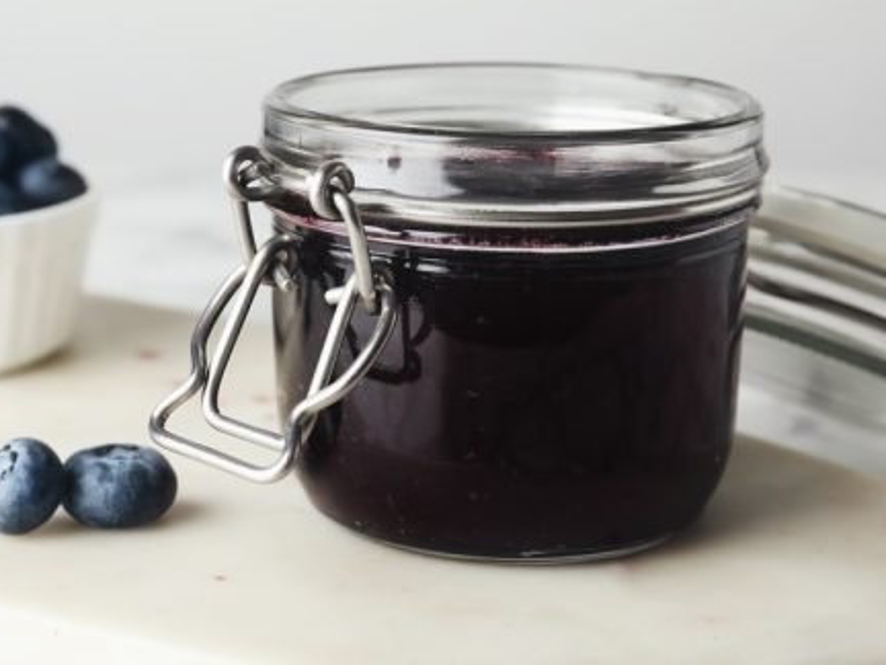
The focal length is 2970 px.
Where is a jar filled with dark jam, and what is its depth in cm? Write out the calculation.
Position in the image: (495, 302)
Opposite edges: (195, 351), (741, 261)
Size in the image = sqrt((741 - 195)^2 + (351 - 261)^2) = 553 px
Physical size ≈ 8.8 cm
Depth = focal length * physical size / size in the image = 2970 * 8.8 / 553 = 47.3 cm
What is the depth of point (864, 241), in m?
0.546
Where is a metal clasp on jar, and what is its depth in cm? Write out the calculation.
Position in the image: (282, 278)
Opposite edges: (232, 471), (327, 163)
Size in the image = sqrt((327 - 232)^2 + (471 - 163)^2) = 322 px
Physical size ≈ 5.2 cm
Depth = focal length * physical size / size in the image = 2970 * 5.2 / 322 = 48.0 cm
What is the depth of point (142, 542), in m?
0.502
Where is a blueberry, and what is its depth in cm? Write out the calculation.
Position in the image: (119, 487)
Opposite edges: (68, 491), (177, 485)
Size in the image = sqrt((177 - 68)^2 + (491 - 485)^2) = 109 px
Physical size ≈ 1.9 cm
Depth = focal length * physical size / size in the image = 2970 * 1.9 / 109 = 51.8 cm
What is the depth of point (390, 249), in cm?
47.1
